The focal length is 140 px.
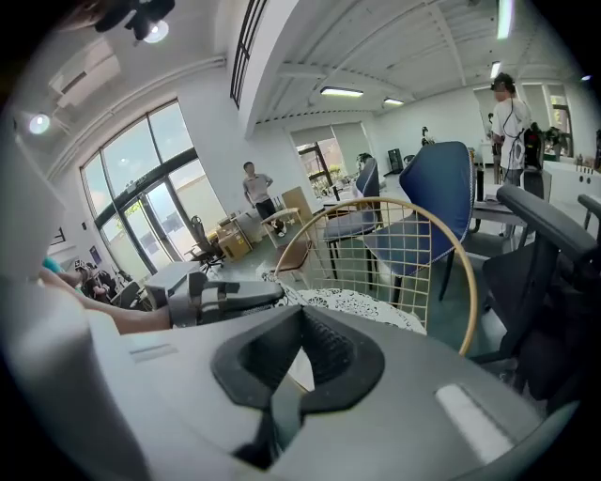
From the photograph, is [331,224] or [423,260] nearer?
[423,260]

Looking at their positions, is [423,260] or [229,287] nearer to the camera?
[229,287]

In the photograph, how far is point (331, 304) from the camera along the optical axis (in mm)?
408

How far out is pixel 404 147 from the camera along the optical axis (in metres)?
4.03

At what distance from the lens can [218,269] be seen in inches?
102.33

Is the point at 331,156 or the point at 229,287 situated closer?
the point at 229,287

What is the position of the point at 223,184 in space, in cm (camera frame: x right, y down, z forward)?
(-186.1, -125.0, 295.4)

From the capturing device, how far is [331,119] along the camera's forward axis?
368.0cm

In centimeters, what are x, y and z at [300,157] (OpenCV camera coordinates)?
(-7.5, -231.0, 374.5)

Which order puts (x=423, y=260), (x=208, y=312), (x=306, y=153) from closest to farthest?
1. (x=208, y=312)
2. (x=423, y=260)
3. (x=306, y=153)

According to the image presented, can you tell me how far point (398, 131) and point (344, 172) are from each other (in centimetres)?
268.1

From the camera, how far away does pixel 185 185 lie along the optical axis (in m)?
2.71

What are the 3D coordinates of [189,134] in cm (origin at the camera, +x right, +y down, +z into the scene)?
(-261.7, -236.5, 228.7)

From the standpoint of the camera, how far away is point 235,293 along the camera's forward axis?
0.519ft

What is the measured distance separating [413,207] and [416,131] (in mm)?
5853

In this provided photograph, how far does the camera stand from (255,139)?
3.00 m

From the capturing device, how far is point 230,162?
2.89m

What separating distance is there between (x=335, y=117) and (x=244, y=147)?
309.0 centimetres

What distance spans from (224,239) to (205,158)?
1.99 m

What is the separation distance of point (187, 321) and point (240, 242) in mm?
2801

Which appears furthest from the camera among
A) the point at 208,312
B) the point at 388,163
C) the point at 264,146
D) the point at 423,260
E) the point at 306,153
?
the point at 388,163

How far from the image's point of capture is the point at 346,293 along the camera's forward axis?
0.42 meters

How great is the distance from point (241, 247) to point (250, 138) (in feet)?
8.62
